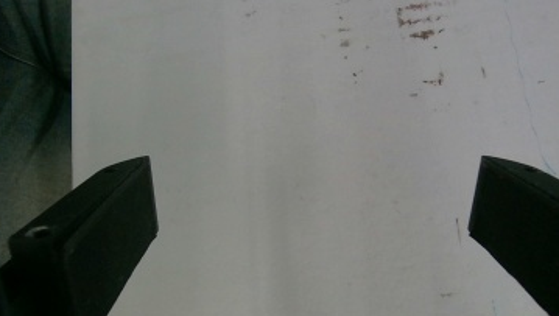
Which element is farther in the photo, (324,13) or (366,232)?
(324,13)

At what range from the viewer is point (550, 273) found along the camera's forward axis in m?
0.073

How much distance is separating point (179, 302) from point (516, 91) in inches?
10.06

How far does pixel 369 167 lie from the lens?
0.708 ft

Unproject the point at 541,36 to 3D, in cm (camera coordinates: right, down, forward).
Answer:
(18.1, -8.4, 22.9)

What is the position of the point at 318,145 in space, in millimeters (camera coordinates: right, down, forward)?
(25, -8, 218)

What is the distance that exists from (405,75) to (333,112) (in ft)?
0.182

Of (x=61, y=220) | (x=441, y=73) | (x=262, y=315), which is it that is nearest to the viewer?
(x=61, y=220)

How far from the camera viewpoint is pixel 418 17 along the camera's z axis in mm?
230

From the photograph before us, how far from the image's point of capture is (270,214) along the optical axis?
212mm

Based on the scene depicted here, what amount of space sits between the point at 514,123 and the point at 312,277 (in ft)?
0.544

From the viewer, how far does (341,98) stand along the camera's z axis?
22.2cm

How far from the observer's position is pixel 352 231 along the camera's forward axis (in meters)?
0.210

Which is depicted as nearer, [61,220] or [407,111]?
[61,220]

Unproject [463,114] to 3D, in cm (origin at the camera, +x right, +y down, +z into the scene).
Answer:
(12.1, -2.9, 22.1)

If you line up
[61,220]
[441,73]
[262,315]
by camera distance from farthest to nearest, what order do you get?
[441,73] → [262,315] → [61,220]

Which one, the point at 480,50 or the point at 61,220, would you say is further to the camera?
the point at 480,50

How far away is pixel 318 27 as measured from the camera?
0.751 feet

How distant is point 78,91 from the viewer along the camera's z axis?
0.728ft

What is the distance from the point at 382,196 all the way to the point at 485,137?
0.079 metres

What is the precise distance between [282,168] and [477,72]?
5.79 inches

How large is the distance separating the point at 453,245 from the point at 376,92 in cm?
10.7

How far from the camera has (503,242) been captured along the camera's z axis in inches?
3.41
